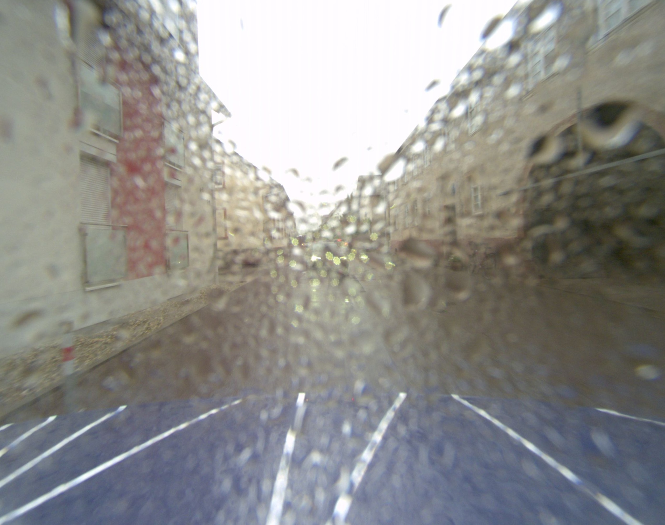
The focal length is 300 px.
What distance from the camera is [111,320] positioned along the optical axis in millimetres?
5430

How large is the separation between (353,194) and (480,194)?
34535mm

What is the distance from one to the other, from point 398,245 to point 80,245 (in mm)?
20012

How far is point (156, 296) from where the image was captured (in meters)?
6.81

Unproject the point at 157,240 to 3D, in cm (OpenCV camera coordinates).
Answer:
(-433, -55, 692)

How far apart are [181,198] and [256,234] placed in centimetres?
1069

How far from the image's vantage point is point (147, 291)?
6.54 meters

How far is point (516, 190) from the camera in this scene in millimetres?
8846

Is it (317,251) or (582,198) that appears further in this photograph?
(317,251)

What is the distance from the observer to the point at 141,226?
20.6ft

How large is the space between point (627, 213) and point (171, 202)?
12595mm

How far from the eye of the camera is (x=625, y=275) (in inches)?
344

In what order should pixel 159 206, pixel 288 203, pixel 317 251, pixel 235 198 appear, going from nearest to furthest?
pixel 159 206 → pixel 317 251 → pixel 235 198 → pixel 288 203

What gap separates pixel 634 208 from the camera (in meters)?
9.03

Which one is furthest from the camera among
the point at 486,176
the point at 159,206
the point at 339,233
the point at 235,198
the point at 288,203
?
the point at 339,233

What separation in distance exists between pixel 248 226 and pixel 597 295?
16277 millimetres

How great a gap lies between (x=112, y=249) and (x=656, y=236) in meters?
13.5

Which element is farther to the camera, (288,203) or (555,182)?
(288,203)

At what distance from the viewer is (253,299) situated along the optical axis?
323 inches

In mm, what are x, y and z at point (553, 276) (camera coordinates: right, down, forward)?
(5835, 332, 8703)

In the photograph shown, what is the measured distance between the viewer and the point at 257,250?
1869 cm

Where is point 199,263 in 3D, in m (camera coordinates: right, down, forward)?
(-4.26, 0.04, 9.12)

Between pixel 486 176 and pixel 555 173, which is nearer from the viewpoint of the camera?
pixel 555 173
